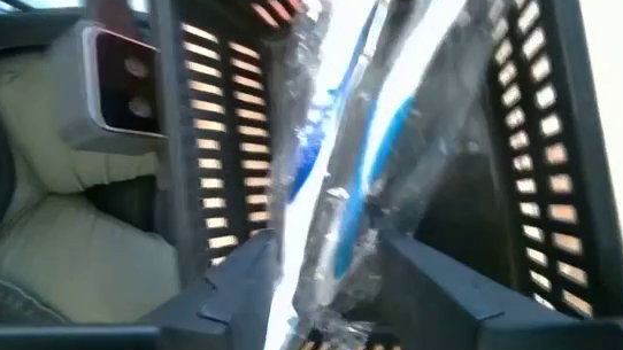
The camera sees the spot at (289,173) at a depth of 9 centimetres.
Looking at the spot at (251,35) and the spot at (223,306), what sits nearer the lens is the spot at (223,306).
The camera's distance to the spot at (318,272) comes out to 10 centimetres.
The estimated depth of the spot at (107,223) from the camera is 53 centimetres.
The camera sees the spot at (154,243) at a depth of 54 centimetres.
